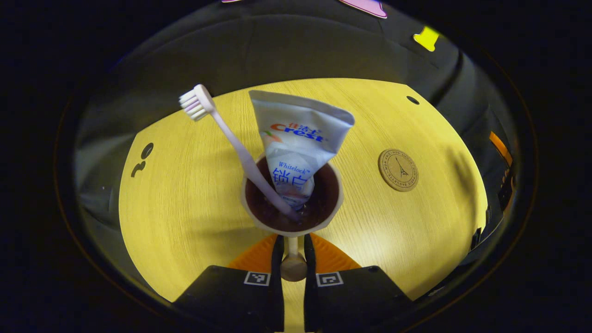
Find the depth of point x=202, y=217. Answer: 17.5 centimetres
Depth check: which is nearer the camera, point x=181, y=123 or point x=210, y=176? Answer: point x=210, y=176
depth from camera for point x=373, y=251 Answer: 15.7 centimetres
What depth would a depth sensor at the camera report for point x=386, y=162? Answer: 22.3 centimetres
Let me know the depth of point x=278, y=198. Answer: 11.3 centimetres
